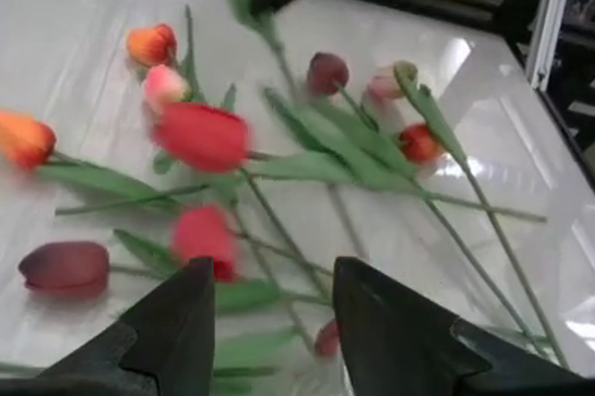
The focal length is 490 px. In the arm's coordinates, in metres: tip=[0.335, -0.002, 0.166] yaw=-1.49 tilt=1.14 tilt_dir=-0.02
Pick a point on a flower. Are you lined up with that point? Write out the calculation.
Flower: at (23, 137)
Spot straight below the gripper: below the picture
Error right in the picture ~ -0.115 m
Error up in the picture ~ 0.177 m
Picture right, in the arm's axes = (cos(yaw), sin(yaw)) = (cos(-1.49), sin(-1.49)) = (0.081, -0.997)
Picture up, in the arm's axes = (-sin(yaw), cos(yaw)) = (0.997, 0.081)
Move = error right * picture right + error up * picture up = -0.115 * (0.081, -0.997) + 0.177 * (0.997, 0.081) = (0.167, 0.129) m
Target = tip + move = (0.335, -0.002) + (0.167, 0.129) = (0.502, 0.127) m
Length of the move = sqrt(0.167**2 + 0.129**2) = 0.211 m
Lined up (within 0.02 m)? 0.211 >= 0.02, so no
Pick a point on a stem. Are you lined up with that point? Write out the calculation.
Stem: at (474, 182)
Spot straight below the gripper: below the picture
Error right in the picture ~ 0.237 m
Error up in the picture ~ 0.241 m
Picture right, in the arm's axes = (cos(yaw), sin(yaw)) = (cos(-1.49), sin(-1.49)) = (0.081, -0.997)
Picture up, in the arm's axes = (-sin(yaw), cos(yaw)) = (0.997, 0.081)
Move = error right * picture right + error up * picture up = 0.237 * (0.081, -0.997) + 0.241 * (0.997, 0.081) = (0.259, -0.217) m
Target = tip + move = (0.335, -0.002) + (0.259, -0.217) = (0.594, -0.219) m
Length of the move = sqrt(0.259**2 + (-0.217)**2) = 0.338 m
Lined up (within 0.02 m)? 0.338 >= 0.02, so no
